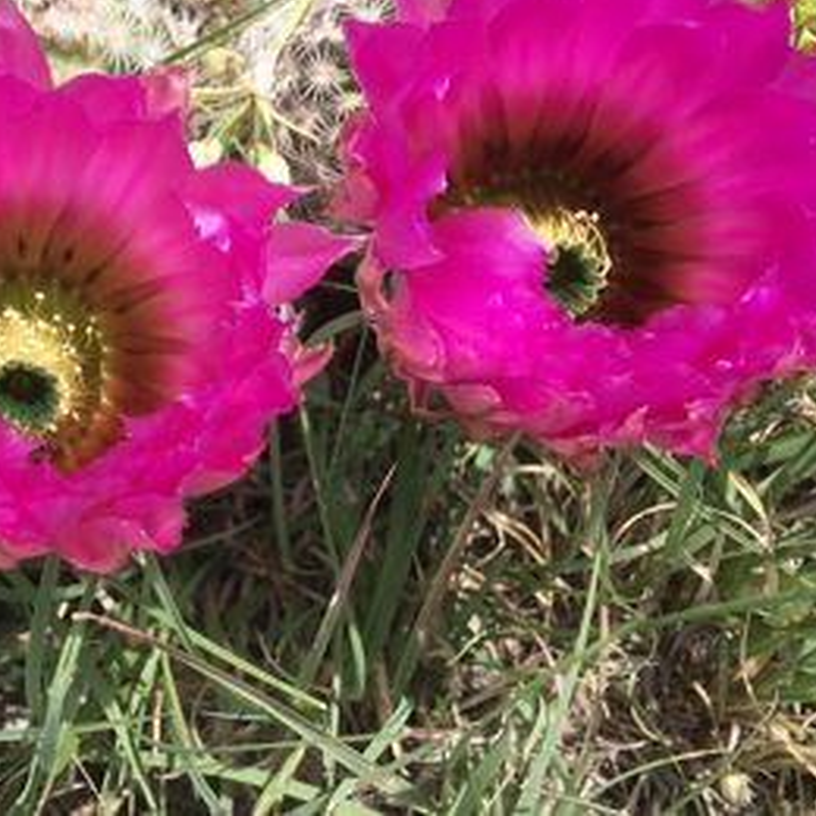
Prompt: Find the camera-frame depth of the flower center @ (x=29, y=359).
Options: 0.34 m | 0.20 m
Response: 0.34 m

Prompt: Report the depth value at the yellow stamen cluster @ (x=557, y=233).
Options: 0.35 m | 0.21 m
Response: 0.35 m

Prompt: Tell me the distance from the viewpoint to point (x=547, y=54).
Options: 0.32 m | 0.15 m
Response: 0.32 m

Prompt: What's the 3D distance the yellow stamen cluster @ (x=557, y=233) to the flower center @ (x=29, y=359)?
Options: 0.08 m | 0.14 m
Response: 0.08 m

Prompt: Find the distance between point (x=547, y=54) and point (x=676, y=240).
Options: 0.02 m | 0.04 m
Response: 0.04 m

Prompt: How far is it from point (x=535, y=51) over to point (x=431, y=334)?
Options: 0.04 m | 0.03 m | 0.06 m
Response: 0.04 m

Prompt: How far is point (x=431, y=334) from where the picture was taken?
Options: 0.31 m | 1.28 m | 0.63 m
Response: 0.31 m

